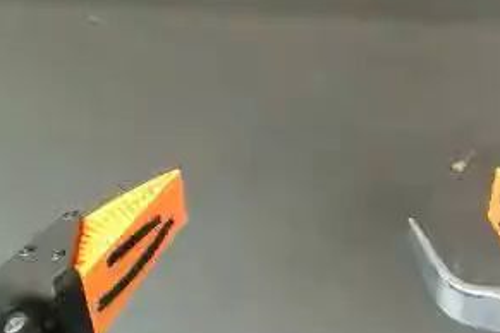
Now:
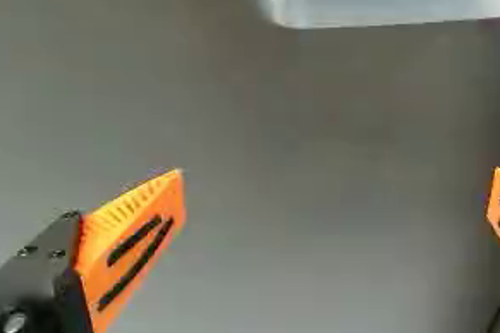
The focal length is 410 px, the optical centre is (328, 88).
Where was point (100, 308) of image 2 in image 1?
on the gripper
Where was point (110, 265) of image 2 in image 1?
on the gripper
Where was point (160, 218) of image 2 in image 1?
on the gripper
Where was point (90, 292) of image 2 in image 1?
on the gripper
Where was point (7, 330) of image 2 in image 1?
on the gripper
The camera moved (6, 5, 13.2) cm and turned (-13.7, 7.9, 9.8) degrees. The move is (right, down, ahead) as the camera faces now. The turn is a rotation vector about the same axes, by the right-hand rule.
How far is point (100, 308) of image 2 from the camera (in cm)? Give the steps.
In image 1: it moves with the camera, so can't triangulate
Estimated depth: about 12.6 cm
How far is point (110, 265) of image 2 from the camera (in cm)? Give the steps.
In image 1: it moves with the camera, so can't triangulate
Estimated depth: about 13.2 cm
